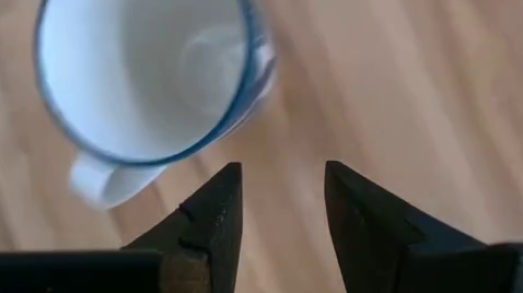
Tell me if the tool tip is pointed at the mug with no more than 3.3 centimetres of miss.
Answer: No.
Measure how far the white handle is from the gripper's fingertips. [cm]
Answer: 7.6 centimetres.
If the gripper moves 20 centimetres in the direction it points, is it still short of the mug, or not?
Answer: No.
